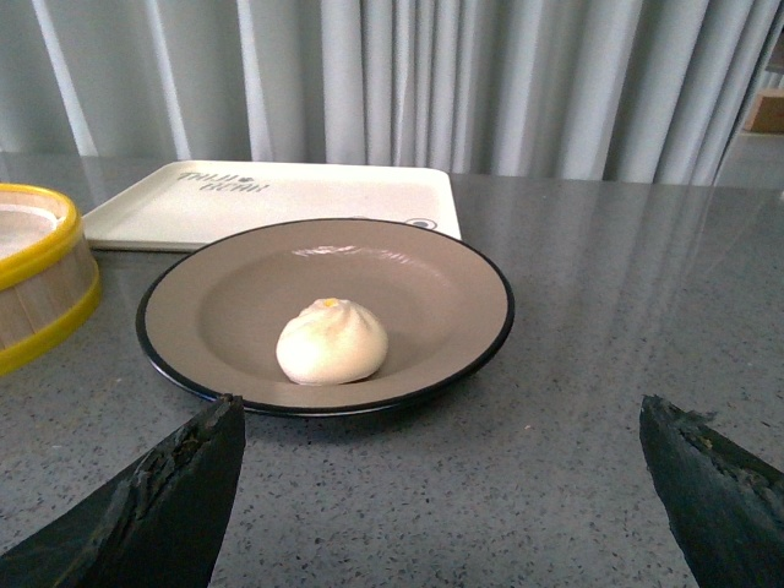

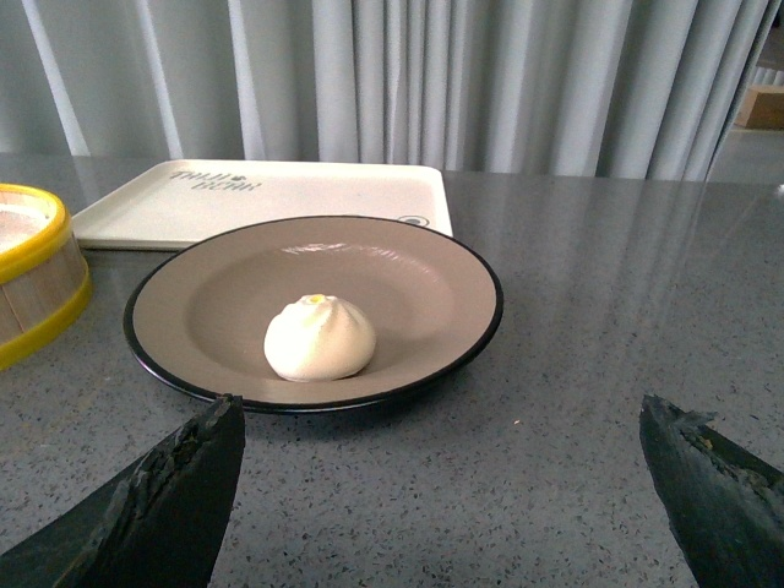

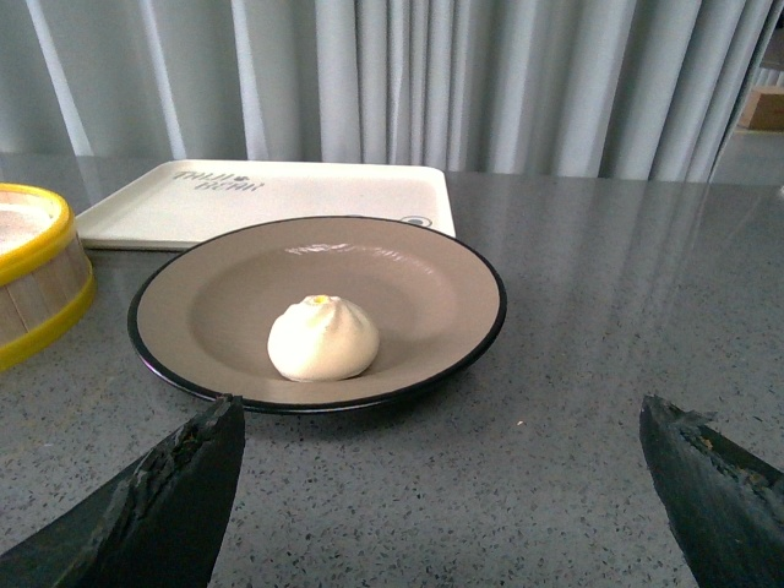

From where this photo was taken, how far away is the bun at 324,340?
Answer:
roughly 23.7 cm
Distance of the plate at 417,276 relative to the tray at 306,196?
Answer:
roughly 30.3 cm
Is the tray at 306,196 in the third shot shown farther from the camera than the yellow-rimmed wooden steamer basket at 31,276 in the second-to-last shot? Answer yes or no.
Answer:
yes
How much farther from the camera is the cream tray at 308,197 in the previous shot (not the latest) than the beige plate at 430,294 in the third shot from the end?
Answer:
25.5 cm
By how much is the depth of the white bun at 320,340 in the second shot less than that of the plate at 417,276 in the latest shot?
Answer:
11.8 cm
